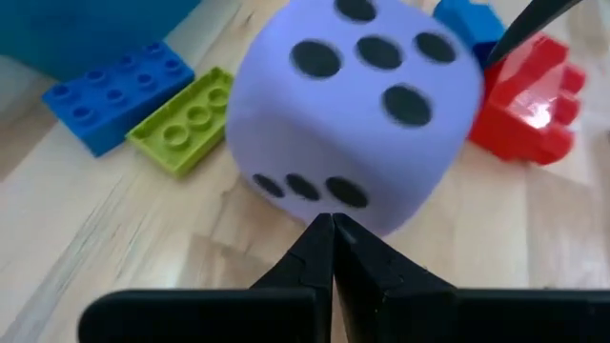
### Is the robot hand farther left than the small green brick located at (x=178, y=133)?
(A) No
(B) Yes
(A)

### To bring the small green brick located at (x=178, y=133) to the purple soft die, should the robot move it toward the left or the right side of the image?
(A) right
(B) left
(A)

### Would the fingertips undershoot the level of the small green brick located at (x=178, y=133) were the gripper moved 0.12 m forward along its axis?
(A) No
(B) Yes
(A)

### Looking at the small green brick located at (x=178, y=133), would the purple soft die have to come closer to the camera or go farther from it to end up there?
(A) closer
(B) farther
(B)

